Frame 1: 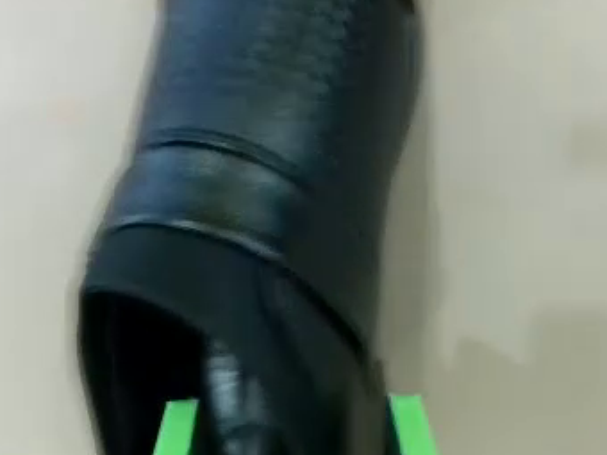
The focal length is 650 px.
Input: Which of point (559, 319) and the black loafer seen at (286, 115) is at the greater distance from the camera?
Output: Point (559, 319)
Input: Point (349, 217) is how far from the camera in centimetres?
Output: 15.4cm
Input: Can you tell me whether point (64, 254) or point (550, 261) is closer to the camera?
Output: Point (550, 261)
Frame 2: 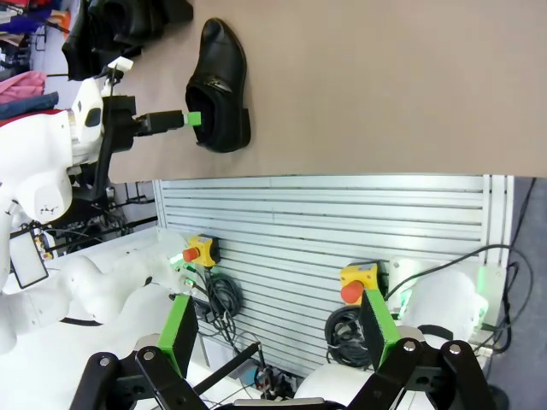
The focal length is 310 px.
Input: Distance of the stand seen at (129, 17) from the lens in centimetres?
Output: 49.0cm
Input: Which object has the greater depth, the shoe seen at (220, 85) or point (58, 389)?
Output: Point (58, 389)
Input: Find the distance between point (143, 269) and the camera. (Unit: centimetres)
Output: 86.0cm
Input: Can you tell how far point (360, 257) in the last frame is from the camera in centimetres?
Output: 64.5cm
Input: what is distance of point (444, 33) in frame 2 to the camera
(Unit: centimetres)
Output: 32.8cm
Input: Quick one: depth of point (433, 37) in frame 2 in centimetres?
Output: 34.0cm
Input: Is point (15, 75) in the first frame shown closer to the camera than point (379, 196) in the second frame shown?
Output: Yep
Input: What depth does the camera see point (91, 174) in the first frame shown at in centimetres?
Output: 26.2cm
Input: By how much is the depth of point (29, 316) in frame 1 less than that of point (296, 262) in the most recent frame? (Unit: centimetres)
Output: 46.8cm
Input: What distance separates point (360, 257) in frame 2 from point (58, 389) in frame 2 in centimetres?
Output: 204.5cm
